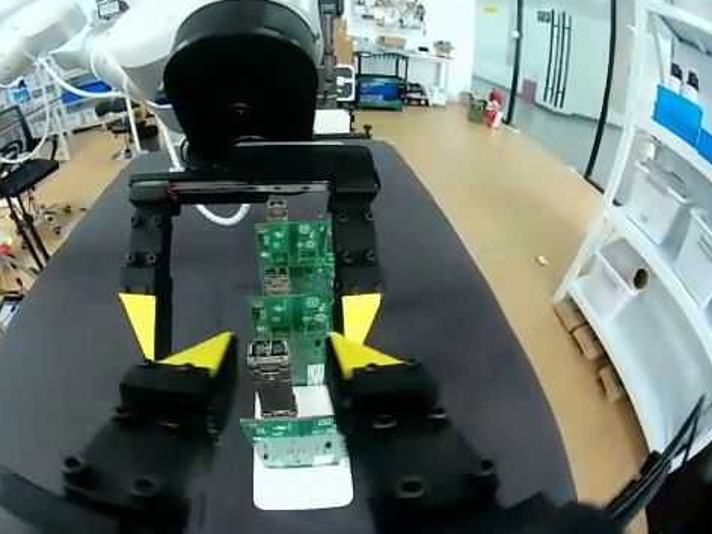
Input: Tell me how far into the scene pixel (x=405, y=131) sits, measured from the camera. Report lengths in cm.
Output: 304.1 centimetres from the camera.
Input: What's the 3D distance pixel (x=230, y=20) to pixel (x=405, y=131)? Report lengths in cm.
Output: Roughly 326.7 centimetres.
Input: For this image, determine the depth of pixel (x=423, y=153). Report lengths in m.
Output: The depth is 2.644 metres.
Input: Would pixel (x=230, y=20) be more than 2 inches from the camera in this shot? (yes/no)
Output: Yes
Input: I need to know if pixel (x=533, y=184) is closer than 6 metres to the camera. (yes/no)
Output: Yes
